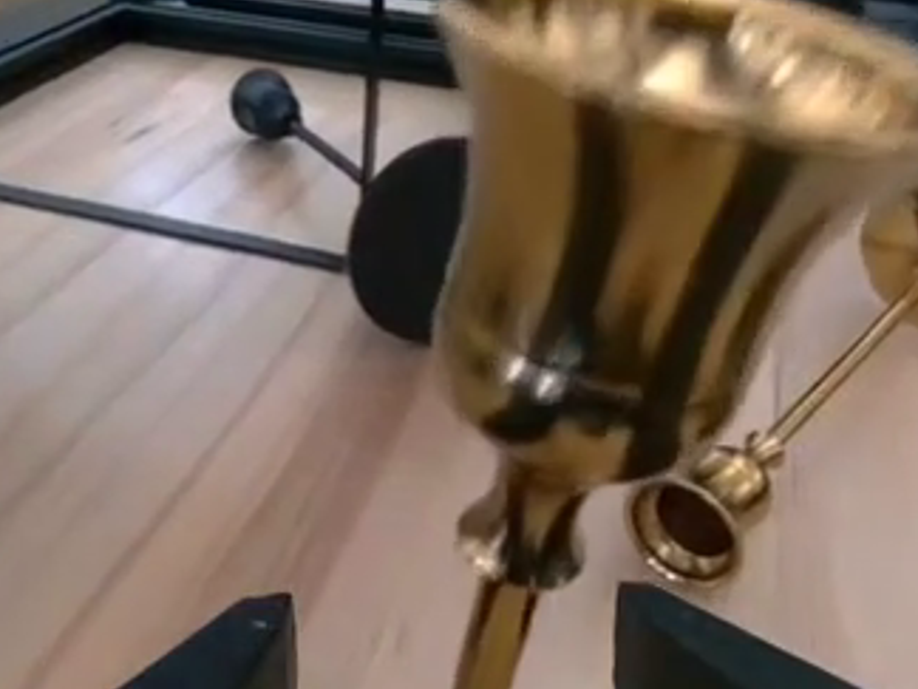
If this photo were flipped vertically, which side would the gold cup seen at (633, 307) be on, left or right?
right
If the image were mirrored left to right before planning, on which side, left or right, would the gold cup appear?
left
